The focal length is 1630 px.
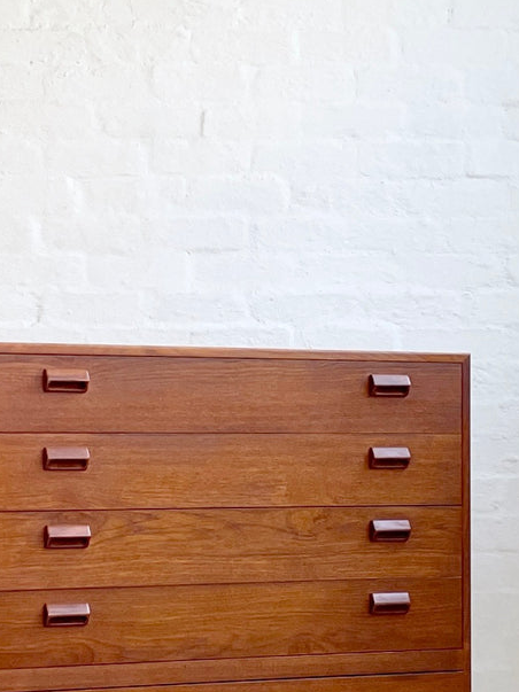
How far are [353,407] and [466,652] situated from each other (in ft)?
1.53

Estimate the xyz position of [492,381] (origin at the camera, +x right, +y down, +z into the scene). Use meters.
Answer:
(0.49, 0.07, 3.43)

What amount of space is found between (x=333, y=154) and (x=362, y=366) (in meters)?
0.84

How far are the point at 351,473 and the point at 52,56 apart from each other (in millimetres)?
1186

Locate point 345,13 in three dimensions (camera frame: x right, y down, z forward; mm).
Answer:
(177, -683, 3455)

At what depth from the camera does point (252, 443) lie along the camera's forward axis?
2.65 metres

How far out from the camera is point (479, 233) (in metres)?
3.46

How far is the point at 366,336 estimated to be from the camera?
3.43 meters

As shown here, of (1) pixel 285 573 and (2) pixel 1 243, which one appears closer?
(1) pixel 285 573

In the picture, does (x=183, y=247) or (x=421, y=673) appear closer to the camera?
(x=421, y=673)

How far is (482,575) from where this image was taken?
3.40 metres

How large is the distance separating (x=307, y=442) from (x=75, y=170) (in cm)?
97

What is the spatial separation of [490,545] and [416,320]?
50cm

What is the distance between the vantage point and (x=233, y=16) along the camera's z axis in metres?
3.43

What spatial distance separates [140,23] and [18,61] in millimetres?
258

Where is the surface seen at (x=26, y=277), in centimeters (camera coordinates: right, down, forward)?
(-47, -14, 336)

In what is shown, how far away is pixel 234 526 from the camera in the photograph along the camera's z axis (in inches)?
104

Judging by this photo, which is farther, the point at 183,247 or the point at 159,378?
the point at 183,247

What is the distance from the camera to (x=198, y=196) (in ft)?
11.2

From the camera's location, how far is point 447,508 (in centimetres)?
276

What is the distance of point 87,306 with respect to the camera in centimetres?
336
